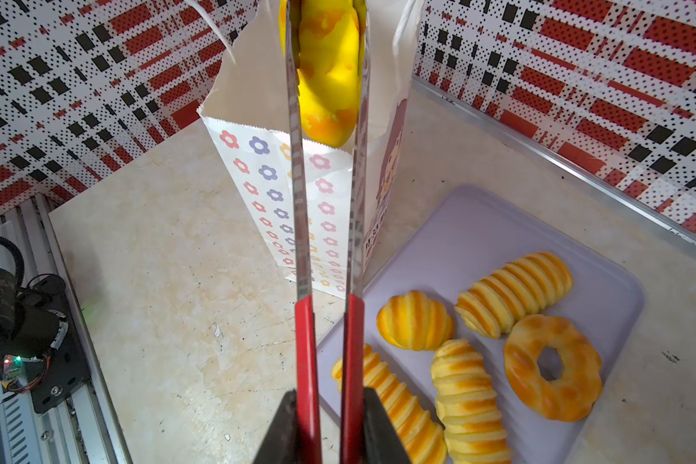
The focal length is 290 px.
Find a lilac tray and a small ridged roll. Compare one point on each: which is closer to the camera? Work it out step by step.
Lilac tray: at (476, 233), depth ≈ 42.5 cm
Small ridged roll: at (533, 281), depth ≈ 34.6 cm
Comparison: 34.6 < 42.5
Answer: small ridged roll
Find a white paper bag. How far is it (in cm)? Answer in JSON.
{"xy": [243, 111], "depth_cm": 24.5}
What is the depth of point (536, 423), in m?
0.317
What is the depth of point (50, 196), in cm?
59.7
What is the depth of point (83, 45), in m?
0.494
